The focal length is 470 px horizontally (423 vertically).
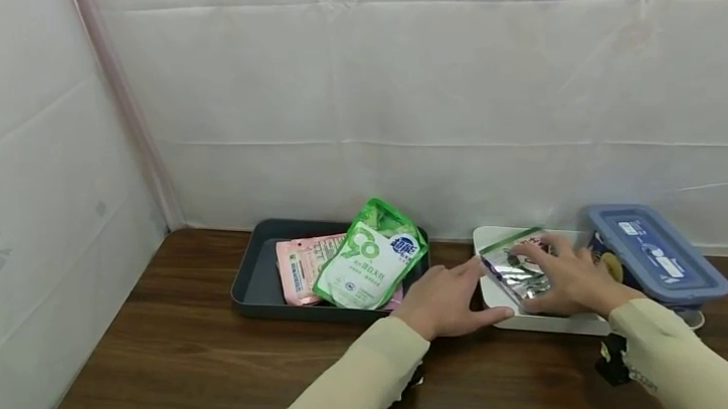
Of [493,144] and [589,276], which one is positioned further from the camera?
[493,144]

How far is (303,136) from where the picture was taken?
63.3cm

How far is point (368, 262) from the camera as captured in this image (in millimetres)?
636

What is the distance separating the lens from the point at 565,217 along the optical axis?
2.398 feet

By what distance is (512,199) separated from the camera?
2.322 ft

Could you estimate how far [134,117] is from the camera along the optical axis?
2.053ft

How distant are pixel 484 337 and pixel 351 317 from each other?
7.07 inches

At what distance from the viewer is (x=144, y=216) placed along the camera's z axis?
699 millimetres

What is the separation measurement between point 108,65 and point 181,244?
1.053 feet

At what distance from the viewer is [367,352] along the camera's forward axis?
18.45 inches

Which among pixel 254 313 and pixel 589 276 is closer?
pixel 589 276

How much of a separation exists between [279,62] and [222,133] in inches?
5.67

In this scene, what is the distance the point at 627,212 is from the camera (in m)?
0.687

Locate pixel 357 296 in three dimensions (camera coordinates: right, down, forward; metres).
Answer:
(-0.010, 0.134, 0.625)

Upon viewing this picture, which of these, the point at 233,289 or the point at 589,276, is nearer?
the point at 589,276

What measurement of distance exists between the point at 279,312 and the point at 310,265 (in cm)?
7.9

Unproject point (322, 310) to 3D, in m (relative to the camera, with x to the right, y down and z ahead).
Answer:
(-0.055, 0.158, 0.639)

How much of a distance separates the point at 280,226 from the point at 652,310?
483mm

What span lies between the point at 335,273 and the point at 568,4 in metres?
0.443

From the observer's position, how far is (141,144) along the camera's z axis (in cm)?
66.7

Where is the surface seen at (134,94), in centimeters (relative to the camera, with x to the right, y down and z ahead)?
(-29.7, -15.8, 59.6)
